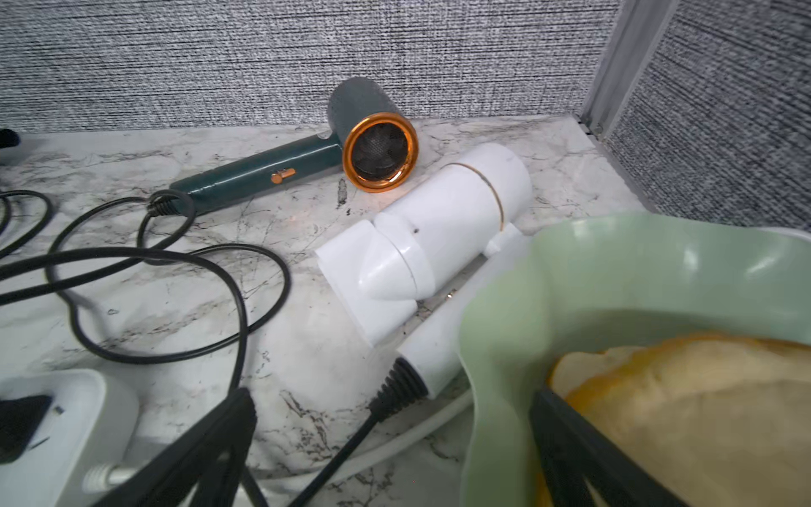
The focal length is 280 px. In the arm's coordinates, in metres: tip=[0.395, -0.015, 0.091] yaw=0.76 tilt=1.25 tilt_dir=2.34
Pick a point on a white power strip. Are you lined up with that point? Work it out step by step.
White power strip: pixel (80, 439)
Spot straight below the gripper: (402, 461)
Error right in the image: about -0.157 m
Error up in the image: about 0.003 m
Image right, in the arm's axes = (cos(yaw), sin(yaw)) = (cos(0.76), sin(0.76)) = (0.725, 0.689)
Image up, in the arm's axes = (-sin(yaw), cos(yaw)) = (-0.689, 0.725)
Move = error right * image right + error up * image up = -0.157 * (0.725, 0.689) + 0.003 * (-0.689, 0.725) = (-0.116, -0.106) m
New position = tip + move = (0.395, -0.015) + (-0.116, -0.106) = (0.279, -0.121) m
Length of the move = sqrt((-0.116)^2 + (-0.106)^2) = 0.157 m
Lined up (within 0.02 m)? 0.157 >= 0.02, so no
